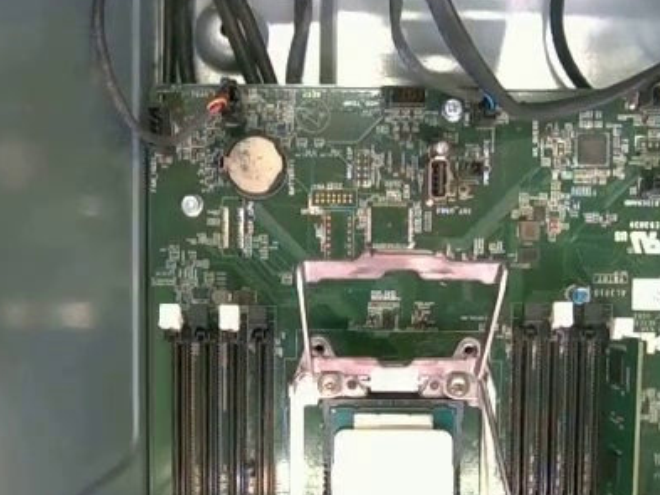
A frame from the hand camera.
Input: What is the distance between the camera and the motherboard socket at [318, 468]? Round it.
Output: The depth is 24 centimetres.
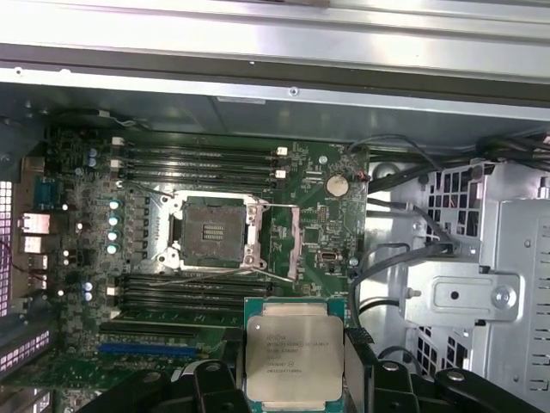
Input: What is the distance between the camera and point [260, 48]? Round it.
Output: The depth is 34 centimetres.
